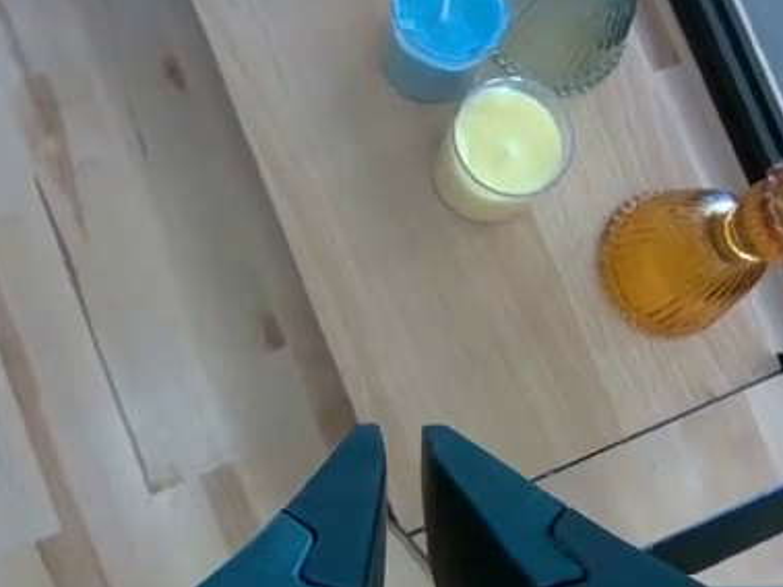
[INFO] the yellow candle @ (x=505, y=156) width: 2 in.
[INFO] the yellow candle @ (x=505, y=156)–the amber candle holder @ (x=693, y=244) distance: 3 in.
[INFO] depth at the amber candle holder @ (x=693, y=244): 11 in.
